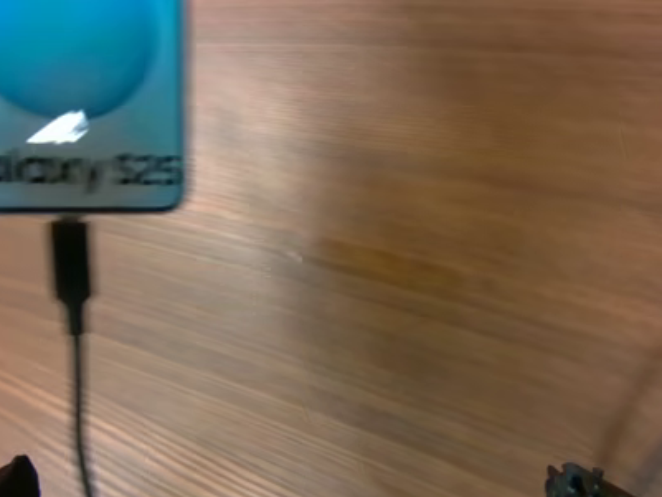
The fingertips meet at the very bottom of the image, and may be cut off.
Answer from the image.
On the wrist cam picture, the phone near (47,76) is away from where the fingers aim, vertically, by 7 cm up.
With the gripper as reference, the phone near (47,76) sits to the left.
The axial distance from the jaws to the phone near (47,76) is 8 cm.
